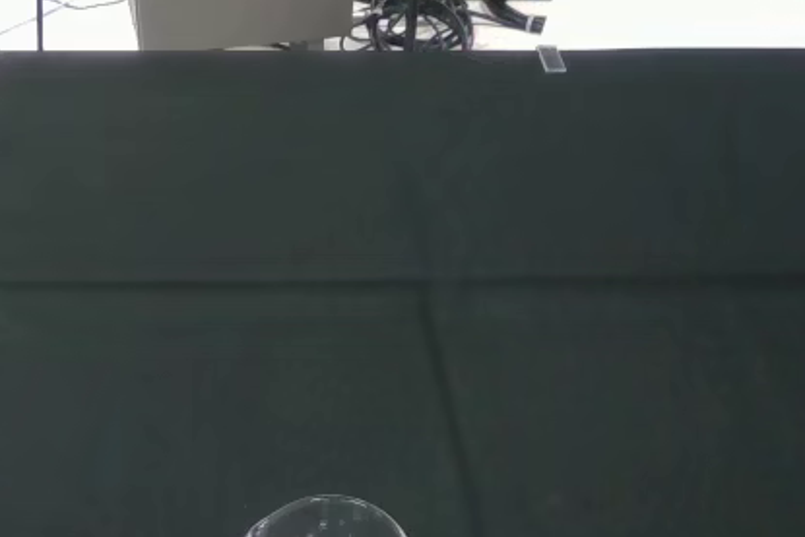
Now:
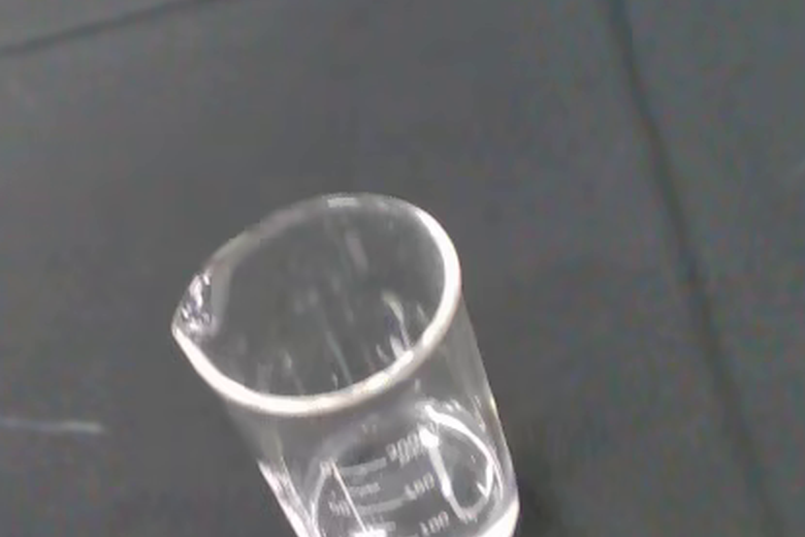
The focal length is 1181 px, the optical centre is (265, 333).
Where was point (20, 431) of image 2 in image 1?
out of view
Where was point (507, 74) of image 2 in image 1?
[372, 398]
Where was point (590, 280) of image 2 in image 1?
out of view
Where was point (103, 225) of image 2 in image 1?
[91, 445]
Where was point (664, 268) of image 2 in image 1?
out of view
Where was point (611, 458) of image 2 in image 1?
out of view
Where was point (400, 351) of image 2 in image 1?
out of view
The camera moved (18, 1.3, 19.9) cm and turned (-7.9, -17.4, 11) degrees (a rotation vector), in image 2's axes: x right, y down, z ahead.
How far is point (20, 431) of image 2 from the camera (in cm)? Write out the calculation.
Match in image 1: out of view, so can't triangulate
Depth ≈ 42.5 cm
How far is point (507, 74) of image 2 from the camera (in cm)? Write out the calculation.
Match in image 1: (372, 398)
Lens distortion: small
Without the rotation = (372, 398) rotated by (7.9, 17.4, -11) degrees = (751, 173)
Parallax in x = 751 - 507 = 244 px
Pixels from centre = 751 - 265 = 486 px
Depth = (focal length · move right - pixels from centre · move ahead) / parallax = (1181 · 18 - 486 · 19.9) / 244 = (21258 - 9671.4) / 244 = 11586.6 / 244 = 47.5 cm
